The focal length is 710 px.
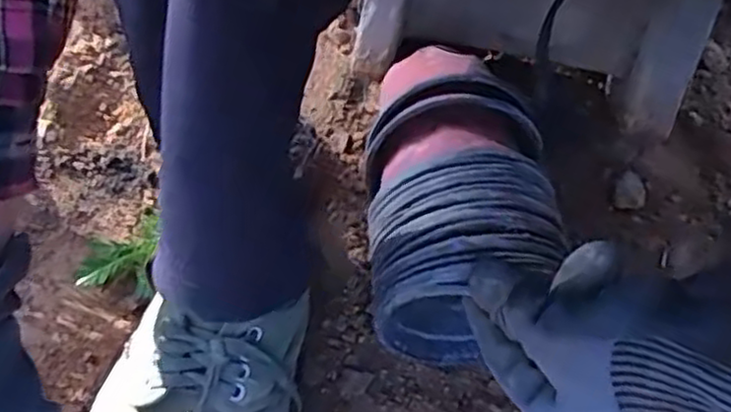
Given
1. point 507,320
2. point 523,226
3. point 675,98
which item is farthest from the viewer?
point 675,98

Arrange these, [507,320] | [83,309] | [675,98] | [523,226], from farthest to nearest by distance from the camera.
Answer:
[675,98] → [83,309] → [523,226] → [507,320]

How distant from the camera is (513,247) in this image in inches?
13.02

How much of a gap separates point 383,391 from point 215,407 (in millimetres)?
106

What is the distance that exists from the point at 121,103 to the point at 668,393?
382 mm

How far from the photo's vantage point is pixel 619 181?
47.9 centimetres

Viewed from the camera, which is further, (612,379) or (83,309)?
(83,309)

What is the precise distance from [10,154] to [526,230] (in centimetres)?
22.6

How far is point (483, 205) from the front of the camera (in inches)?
13.54

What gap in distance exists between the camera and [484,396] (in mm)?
393

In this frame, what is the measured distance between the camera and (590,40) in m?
0.49

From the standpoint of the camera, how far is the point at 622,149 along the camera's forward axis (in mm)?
504

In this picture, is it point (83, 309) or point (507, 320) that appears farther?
point (83, 309)

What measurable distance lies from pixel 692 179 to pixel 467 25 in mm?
190

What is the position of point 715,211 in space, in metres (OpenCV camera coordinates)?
(0.238, 0.004, 0.483)

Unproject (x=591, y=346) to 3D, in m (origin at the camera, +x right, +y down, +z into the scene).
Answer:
(0.084, 0.052, 0.265)

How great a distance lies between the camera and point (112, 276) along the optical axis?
408mm

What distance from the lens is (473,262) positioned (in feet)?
1.07

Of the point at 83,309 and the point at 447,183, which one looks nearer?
the point at 447,183

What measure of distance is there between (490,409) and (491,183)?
12.5 cm

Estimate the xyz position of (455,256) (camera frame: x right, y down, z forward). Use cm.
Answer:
(4.2, 2.3, 33.0)

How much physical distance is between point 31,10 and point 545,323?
22.8 cm

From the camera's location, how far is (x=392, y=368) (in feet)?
1.31
